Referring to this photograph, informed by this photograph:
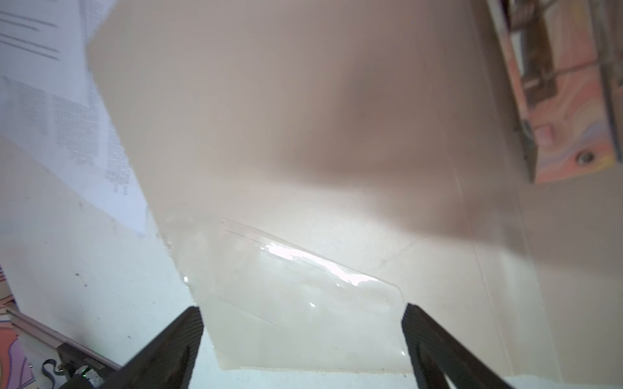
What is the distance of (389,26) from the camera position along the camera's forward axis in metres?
0.109

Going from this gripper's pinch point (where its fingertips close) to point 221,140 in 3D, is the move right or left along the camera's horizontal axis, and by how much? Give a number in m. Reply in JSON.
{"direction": "left", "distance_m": 0.057}

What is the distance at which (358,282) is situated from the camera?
0.151 m

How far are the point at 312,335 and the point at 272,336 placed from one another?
4.0 centimetres

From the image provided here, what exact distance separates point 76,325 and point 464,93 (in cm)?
55.1

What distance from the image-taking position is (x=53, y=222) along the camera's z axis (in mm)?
287

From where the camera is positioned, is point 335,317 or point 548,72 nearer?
point 548,72

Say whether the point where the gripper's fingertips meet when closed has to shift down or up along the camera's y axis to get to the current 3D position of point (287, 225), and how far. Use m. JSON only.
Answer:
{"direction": "up", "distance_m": 0.029}

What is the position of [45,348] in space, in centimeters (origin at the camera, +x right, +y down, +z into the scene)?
(-49.3, 28.1, 41.9)

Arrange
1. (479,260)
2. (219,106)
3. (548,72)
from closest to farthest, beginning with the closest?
(548,72) → (479,260) → (219,106)

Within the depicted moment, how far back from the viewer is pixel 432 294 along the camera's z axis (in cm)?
13.5

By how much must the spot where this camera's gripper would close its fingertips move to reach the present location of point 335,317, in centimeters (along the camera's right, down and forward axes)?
(2.7, 3.7, 7.1)

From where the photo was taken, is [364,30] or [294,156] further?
[294,156]

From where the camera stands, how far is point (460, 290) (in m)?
0.129

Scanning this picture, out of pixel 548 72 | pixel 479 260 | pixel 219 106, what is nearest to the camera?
pixel 548 72

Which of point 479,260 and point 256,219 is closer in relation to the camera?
point 479,260

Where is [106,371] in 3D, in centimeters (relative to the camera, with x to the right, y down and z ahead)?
(-29.4, 25.4, 33.0)

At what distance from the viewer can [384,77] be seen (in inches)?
4.54

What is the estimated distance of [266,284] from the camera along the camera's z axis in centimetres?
18.1

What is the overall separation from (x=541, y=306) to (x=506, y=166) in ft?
0.244

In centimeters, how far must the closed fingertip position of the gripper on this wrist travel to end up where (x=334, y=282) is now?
6.9

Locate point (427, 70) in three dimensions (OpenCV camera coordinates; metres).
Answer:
(0.063, -0.058, 0.108)

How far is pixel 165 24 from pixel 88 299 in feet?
1.171

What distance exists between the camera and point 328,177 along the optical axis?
14.0 centimetres

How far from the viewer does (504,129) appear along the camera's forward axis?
104mm

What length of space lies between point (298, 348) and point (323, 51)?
20.9 centimetres

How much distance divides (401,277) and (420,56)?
0.118m
